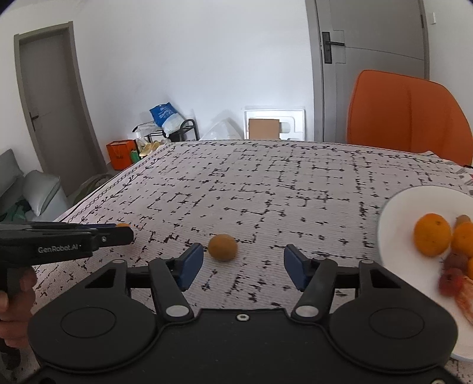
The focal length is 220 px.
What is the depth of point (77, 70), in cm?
170.4
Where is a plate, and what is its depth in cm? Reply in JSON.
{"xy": [406, 207], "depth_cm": 17.8}
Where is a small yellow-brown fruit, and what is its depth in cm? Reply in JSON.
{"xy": [222, 247], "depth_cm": 19.2}
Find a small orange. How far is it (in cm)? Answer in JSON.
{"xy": [427, 240], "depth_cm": 14.3}
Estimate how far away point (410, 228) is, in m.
0.170
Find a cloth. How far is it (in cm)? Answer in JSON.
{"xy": [319, 198], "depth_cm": 25.6}
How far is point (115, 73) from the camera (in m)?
1.783
